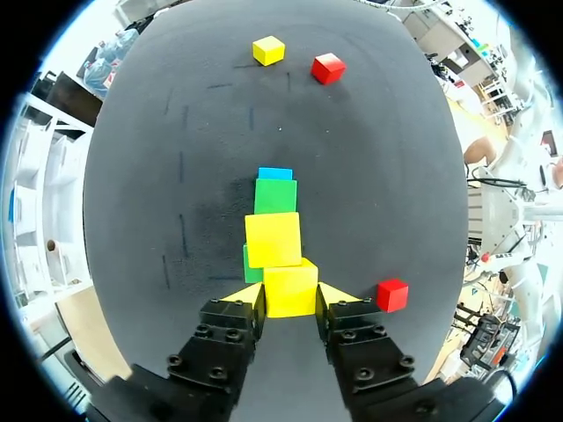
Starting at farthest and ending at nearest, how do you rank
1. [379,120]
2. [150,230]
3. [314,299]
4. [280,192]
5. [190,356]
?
[379,120] > [150,230] > [280,192] > [314,299] > [190,356]

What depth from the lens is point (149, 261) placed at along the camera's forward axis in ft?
0.569

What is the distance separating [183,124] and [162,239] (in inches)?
5.49

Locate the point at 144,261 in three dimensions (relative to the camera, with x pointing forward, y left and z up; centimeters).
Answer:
(17.2, 18.0, -5.8)

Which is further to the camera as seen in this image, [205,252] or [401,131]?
[401,131]

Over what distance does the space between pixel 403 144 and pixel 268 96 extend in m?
0.190

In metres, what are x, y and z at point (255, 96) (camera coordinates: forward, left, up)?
(0.187, 0.041, 0.143)

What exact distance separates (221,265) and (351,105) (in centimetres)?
25.0

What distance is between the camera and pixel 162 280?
0.175 metres

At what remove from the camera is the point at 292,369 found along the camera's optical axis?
0.635ft

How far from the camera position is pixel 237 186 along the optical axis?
0.186 m

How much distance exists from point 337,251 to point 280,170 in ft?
0.349

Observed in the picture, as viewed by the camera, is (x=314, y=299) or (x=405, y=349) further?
(x=405, y=349)

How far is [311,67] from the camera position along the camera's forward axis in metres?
0.184

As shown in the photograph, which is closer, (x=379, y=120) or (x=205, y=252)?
(x=205, y=252)

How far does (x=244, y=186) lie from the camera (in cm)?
18.7

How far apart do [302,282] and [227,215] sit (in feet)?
0.384

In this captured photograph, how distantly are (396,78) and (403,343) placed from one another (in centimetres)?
45.2

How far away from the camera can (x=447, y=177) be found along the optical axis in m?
0.222

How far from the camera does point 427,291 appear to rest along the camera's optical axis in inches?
8.54

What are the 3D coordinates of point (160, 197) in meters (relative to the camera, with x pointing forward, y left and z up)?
(0.176, 0.150, 0.020)

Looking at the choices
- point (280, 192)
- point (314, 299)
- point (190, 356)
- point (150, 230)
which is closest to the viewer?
point (190, 356)

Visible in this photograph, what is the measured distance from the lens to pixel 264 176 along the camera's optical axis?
159 mm
